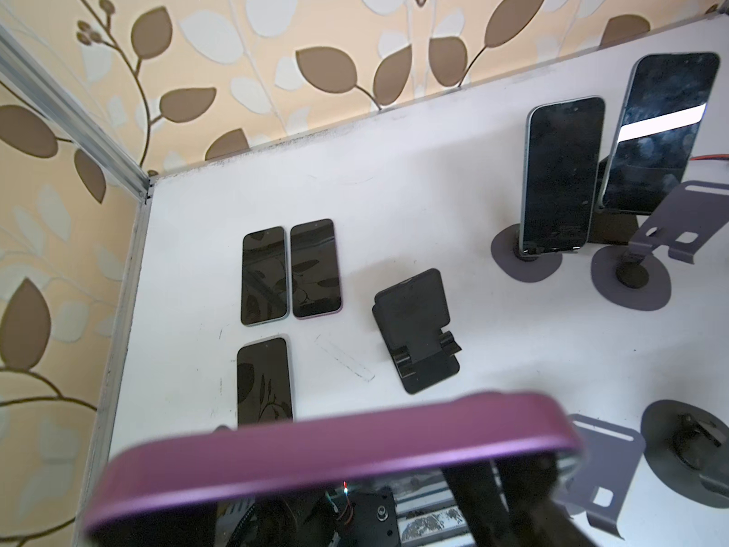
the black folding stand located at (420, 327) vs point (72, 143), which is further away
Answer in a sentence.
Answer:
Point (72, 143) is more distant.
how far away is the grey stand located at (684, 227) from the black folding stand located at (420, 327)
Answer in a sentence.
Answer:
I'd say 28.6 centimeters.
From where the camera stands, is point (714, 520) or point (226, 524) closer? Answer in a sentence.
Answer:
The closer one is point (226, 524).
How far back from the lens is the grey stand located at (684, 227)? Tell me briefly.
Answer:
About 32.3 centimeters.
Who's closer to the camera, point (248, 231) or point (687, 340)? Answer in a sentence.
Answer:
Point (687, 340) sits closer.
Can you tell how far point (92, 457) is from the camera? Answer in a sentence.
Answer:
That's 38.5 centimeters.
